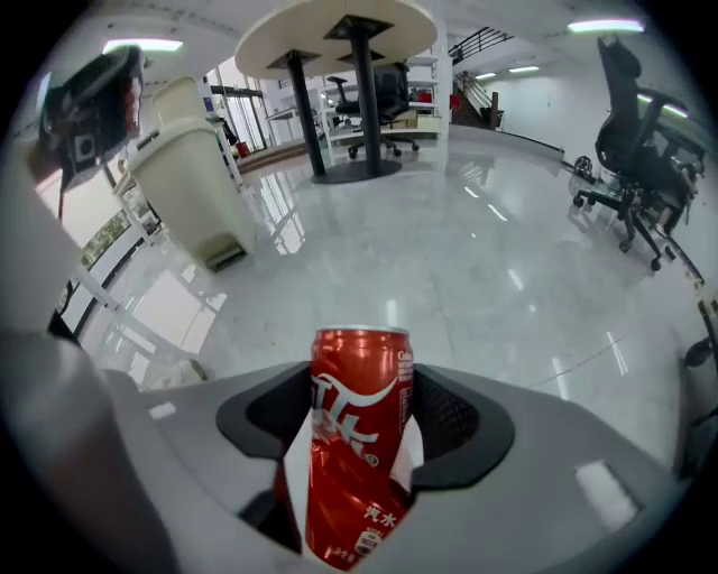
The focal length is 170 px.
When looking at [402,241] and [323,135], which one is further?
[323,135]

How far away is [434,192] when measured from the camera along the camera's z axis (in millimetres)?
589

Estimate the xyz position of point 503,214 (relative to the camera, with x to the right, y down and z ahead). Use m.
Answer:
(0.462, -0.227, 0.447)

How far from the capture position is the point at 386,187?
66.4 centimetres

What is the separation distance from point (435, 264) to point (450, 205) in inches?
12.15

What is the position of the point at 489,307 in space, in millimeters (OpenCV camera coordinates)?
(217, 43, 253)

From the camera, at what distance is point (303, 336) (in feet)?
0.88

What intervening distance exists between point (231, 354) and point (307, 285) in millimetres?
206

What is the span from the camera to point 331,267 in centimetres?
37.2

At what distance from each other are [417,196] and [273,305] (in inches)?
23.14

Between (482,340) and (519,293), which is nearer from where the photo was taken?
(482,340)

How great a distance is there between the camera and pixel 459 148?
1521 millimetres

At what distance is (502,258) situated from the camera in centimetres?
32.2

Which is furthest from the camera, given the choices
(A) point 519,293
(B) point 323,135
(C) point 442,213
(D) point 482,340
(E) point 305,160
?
(B) point 323,135

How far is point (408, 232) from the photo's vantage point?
422mm

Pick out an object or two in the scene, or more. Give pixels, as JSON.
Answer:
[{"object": "dented red cola can", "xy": [359, 450]}]

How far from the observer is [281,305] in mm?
321

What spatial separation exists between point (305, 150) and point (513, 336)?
3490mm
